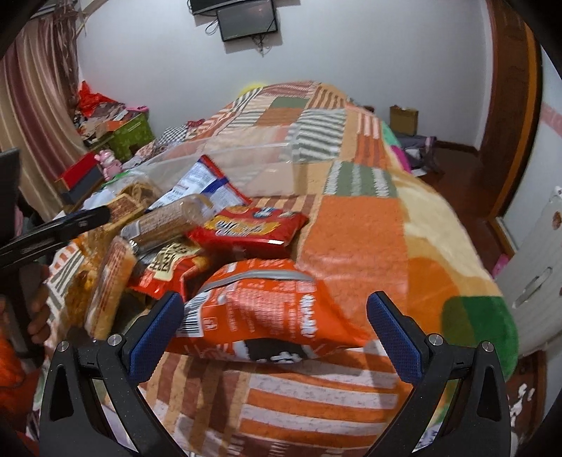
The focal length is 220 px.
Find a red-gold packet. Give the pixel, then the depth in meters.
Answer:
(168,271), 0.160 meters

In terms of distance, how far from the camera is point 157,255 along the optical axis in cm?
18.5

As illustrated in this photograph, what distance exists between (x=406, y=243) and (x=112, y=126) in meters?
1.845

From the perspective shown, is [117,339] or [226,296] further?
[226,296]

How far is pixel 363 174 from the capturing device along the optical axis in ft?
0.993

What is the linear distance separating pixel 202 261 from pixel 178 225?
1.69 inches

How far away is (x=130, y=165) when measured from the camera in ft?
3.268

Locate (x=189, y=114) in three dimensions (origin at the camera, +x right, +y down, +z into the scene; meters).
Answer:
(-0.720, -0.996, 1.529)

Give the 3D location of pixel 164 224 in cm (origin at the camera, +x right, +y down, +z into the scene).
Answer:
(-10.1, -0.8, 18.3)

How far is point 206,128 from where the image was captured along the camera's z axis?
2.315ft

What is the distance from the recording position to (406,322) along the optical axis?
2.98 inches

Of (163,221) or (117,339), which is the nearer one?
(117,339)

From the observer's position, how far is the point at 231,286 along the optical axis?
0.396 feet

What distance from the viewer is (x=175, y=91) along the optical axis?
136.4cm

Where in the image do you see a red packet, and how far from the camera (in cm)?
(249, 229), 18.4 cm

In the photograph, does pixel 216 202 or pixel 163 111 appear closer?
pixel 216 202

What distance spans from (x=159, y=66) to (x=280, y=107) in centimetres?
148.9

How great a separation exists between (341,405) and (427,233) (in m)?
0.192

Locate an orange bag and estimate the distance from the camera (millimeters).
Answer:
(267, 316), 106 millimeters

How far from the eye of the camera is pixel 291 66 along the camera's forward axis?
1.219 meters

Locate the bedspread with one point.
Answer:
(351, 239)
